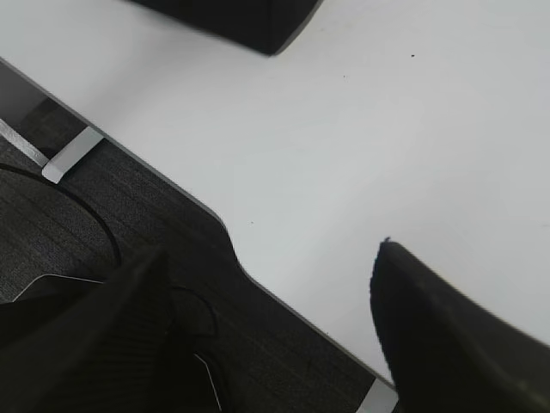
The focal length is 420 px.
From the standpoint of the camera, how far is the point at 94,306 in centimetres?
8.5

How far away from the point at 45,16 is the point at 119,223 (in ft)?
2.528

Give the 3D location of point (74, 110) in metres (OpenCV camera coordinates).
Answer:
(-0.179, -0.071, 0.376)

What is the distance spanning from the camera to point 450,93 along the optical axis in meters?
0.370

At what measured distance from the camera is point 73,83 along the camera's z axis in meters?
0.388

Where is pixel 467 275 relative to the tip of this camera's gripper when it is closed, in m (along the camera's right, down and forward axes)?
(0.135, 0.034, 0.179)

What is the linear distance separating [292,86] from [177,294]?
789mm

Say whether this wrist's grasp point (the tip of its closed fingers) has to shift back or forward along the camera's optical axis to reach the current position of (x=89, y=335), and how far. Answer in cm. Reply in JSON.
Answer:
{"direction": "back", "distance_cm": 4.6}

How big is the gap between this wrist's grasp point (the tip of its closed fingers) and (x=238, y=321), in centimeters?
93.4

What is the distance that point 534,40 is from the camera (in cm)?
39.2

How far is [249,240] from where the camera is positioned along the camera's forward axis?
0.317m

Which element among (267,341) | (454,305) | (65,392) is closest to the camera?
(65,392)

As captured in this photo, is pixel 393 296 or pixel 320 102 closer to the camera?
pixel 393 296

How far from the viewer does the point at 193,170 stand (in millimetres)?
345

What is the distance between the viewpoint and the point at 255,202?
33.1 cm

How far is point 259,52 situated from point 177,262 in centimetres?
78.1

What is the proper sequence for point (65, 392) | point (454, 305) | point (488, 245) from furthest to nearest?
point (488, 245) > point (454, 305) > point (65, 392)

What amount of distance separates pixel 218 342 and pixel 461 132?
80.5 cm

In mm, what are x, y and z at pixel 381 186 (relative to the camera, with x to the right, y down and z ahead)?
(83, -4, 334)

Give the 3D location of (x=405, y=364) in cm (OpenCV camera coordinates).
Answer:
(3.0, 4.1, 10.0)

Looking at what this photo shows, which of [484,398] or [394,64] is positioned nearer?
[484,398]

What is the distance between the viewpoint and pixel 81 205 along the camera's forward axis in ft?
3.774

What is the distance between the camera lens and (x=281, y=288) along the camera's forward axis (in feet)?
0.986

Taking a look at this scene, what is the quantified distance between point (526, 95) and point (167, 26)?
13.19 inches

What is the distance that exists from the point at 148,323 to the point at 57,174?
1.231 meters

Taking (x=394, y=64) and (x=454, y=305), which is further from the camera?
(x=394, y=64)

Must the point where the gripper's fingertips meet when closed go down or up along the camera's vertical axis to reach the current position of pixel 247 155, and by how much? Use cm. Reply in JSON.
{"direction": "up", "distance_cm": 5.5}
